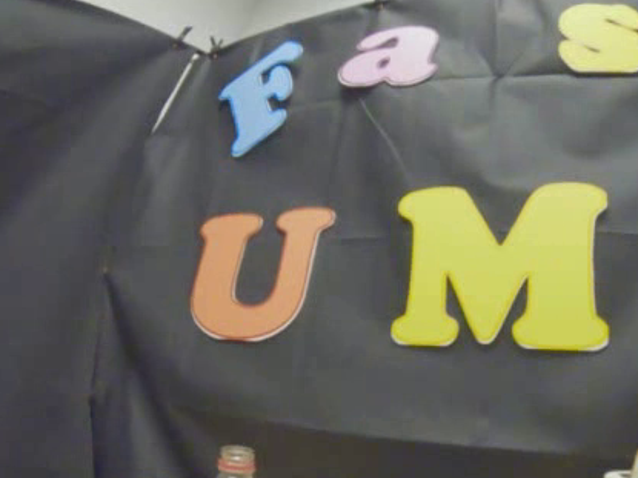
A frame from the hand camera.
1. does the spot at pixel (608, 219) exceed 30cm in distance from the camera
Yes.
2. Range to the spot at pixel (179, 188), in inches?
The spot at pixel (179, 188) sits about 45.3in away.
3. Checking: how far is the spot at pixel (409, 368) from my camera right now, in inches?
Maybe 29.3in.
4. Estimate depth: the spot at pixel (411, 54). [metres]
That's 1.013m.
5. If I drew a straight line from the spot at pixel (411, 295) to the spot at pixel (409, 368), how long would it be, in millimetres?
About 131mm apart.
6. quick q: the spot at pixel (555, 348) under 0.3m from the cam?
No.
